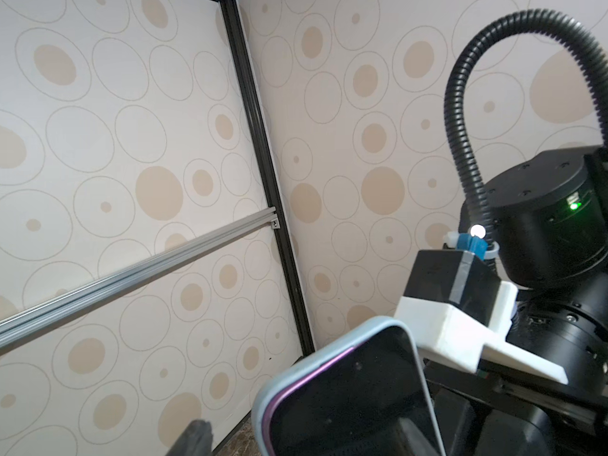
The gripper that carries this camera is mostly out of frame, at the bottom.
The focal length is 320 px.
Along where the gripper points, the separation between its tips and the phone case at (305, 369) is 26 millimetres.
